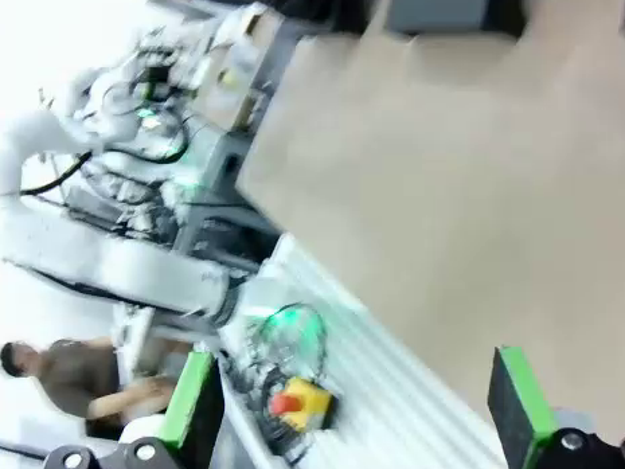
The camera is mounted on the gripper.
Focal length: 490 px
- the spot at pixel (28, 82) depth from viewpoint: 3.628 m.
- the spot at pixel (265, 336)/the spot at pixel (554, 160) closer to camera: The spot at pixel (554, 160).
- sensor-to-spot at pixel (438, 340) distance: 0.490 m.
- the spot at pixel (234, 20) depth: 2.270 m.
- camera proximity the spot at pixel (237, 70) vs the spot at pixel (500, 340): The spot at pixel (500, 340).
